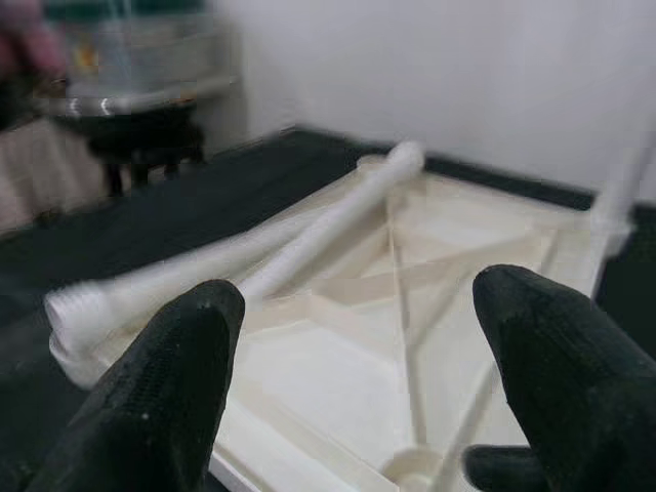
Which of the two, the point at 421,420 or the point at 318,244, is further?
the point at 318,244

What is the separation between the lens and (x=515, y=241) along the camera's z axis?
1.487 ft

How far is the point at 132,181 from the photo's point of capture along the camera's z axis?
3.042ft

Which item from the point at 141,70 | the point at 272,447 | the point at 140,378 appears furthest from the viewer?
the point at 141,70

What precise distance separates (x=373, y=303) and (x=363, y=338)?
39 mm

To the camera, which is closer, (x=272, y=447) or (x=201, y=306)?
(x=201, y=306)

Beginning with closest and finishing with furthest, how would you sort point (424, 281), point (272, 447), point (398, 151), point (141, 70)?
point (272, 447) → point (424, 281) → point (398, 151) → point (141, 70)

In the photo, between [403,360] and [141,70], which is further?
[141,70]

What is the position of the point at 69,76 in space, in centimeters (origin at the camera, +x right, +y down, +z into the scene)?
(-53.9, -35.6, 85.6)

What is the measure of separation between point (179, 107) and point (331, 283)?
2.278ft

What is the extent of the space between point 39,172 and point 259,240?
2.887ft

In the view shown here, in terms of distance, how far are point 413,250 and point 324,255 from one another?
0.101 meters

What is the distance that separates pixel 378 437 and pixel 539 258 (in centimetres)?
26.3

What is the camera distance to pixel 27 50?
0.884 meters

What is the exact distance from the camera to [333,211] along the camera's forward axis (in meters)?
0.474

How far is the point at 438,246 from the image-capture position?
465 millimetres

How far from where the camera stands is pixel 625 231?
0.447m

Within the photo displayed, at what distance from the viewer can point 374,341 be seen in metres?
0.353

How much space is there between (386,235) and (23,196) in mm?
961

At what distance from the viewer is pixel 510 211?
1.715 ft

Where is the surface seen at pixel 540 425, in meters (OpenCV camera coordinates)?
(0.037, 0.031, 0.073)

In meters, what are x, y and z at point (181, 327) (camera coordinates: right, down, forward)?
(-0.027, 0.014, 0.075)

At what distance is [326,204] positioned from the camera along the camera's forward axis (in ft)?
1.685
